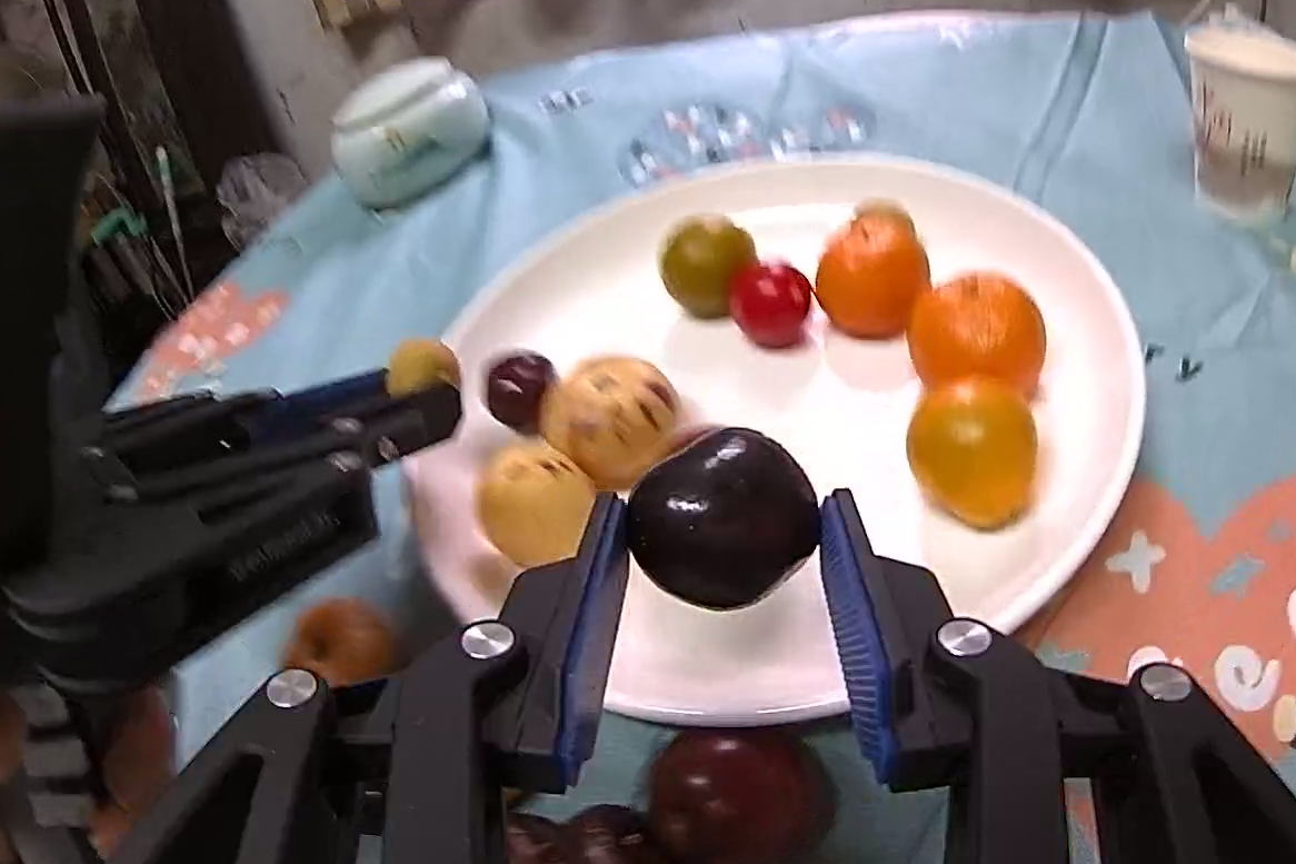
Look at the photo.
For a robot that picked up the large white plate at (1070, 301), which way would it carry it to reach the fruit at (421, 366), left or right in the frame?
left
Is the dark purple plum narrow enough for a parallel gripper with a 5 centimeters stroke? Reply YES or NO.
YES
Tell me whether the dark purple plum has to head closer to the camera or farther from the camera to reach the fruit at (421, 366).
farther
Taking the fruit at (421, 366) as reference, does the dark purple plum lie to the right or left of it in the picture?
right
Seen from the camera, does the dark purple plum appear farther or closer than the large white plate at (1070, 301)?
closer
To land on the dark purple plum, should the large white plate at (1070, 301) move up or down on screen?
down
